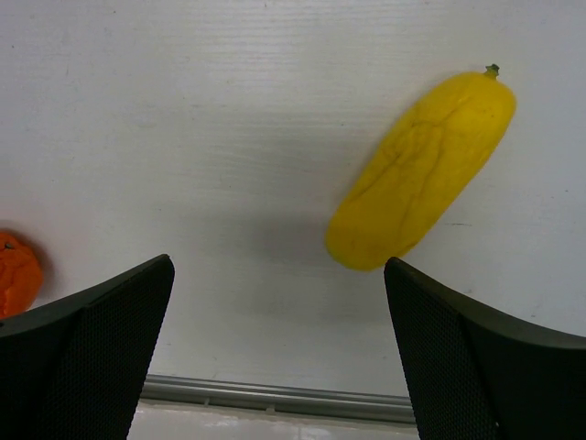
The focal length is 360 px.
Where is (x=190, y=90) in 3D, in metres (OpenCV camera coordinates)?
(-0.058, -0.076, 0.202)

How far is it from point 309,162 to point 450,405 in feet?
0.501

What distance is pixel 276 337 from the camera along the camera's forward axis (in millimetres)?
274

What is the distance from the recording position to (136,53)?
196mm

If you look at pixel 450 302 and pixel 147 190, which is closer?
pixel 450 302

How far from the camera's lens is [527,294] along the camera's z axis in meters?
0.240

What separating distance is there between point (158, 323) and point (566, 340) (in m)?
0.126

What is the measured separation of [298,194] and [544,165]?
0.471 feet

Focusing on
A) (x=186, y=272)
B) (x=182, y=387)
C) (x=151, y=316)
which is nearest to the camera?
(x=151, y=316)

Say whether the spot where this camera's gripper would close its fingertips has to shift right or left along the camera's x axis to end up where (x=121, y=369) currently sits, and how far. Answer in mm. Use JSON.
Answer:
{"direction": "left", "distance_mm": 45}

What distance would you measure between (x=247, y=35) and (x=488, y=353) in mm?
183

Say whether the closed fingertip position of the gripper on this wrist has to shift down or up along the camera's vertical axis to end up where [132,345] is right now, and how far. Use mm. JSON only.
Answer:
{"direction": "down", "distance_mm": 22}

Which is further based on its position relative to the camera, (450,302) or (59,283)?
(59,283)

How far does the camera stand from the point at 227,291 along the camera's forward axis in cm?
25.9

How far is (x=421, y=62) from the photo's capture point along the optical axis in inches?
7.36

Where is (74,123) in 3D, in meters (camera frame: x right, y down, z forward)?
(-0.132, -0.062, 0.215)

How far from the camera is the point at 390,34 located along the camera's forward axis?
18.3cm

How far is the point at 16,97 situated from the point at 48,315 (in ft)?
0.627

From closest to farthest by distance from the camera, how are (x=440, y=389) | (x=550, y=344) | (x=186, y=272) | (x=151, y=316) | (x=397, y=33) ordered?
(x=550, y=344), (x=440, y=389), (x=151, y=316), (x=397, y=33), (x=186, y=272)

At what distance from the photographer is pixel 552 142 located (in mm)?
198

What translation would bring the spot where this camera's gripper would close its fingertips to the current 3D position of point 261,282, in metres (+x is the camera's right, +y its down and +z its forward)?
(-0.016, 0.024, 0.104)

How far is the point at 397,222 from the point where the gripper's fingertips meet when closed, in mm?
67

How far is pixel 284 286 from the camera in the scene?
25.3 centimetres

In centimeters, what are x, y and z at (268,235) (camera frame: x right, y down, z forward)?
(-1.6, 0.6, 23.7)

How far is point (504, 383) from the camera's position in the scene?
0.066 metres

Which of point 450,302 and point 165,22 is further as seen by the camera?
point 165,22

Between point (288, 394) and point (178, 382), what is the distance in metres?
0.095
